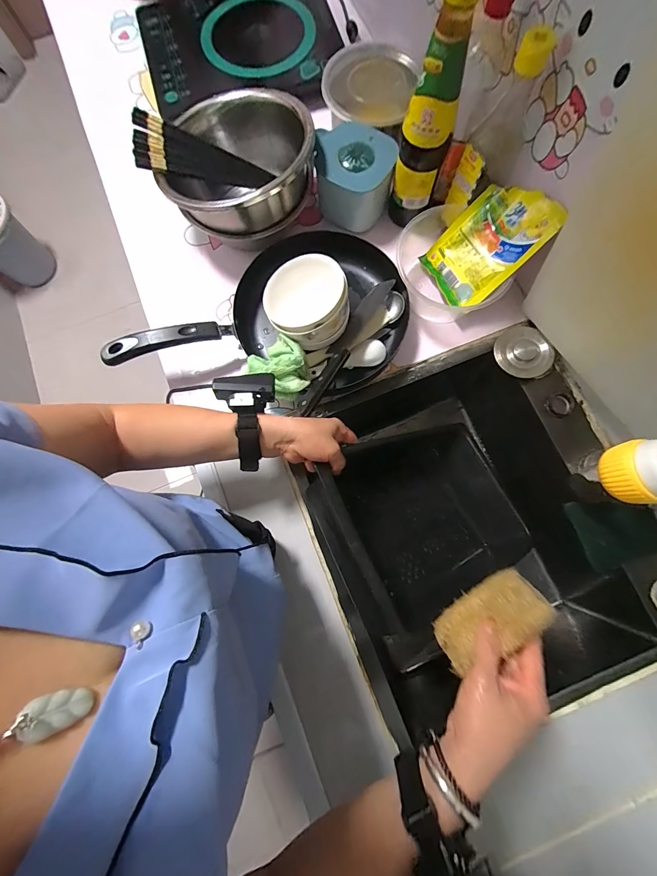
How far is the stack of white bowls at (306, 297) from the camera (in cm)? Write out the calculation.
Edge pixels: (307, 254), (307, 352)
Physical size ≈ 13.8 cm
Size in the image = 352 − 254 = 98 px
Focal length ≈ 350 px
Distance from the camera = focal length × physical size ÷ size in the image = 350 × 13.8 ÷ 98 = 49.3 cm
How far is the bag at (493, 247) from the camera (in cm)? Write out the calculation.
Edge pixels: (447, 304), (558, 201)
Physical size ≈ 21.4 cm
Size in the image = √((558 − 447)² + (304 − 201)²) = 151 px
Distance from the camera = focal length × physical size ÷ size in the image = 350 × 21.4 ÷ 151 = 49.6 cm
